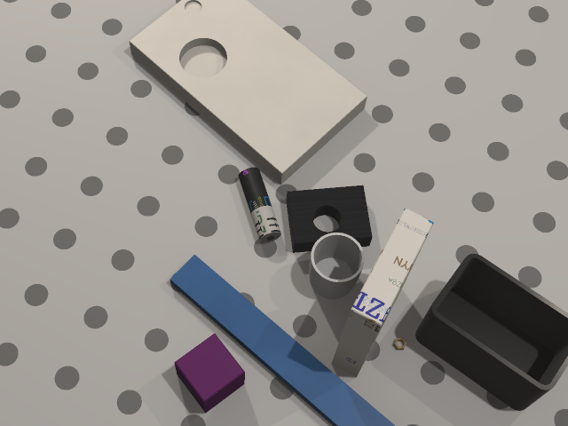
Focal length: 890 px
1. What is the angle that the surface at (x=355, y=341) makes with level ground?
90°
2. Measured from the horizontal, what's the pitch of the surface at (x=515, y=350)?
0°
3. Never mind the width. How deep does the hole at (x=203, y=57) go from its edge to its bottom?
1.3 cm
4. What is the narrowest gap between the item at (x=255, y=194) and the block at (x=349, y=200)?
0.9 cm
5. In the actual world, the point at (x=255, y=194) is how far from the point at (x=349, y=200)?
8.7 cm
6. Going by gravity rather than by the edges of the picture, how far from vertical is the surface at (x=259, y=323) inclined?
90°
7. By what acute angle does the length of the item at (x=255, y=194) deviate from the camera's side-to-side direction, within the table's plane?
72°
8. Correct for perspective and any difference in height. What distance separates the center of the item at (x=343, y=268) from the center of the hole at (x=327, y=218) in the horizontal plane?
5.0 cm
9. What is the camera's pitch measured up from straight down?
25°
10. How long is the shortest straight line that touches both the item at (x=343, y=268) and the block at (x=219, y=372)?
10.0 cm
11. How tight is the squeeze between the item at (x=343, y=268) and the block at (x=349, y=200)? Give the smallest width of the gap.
0.5 cm
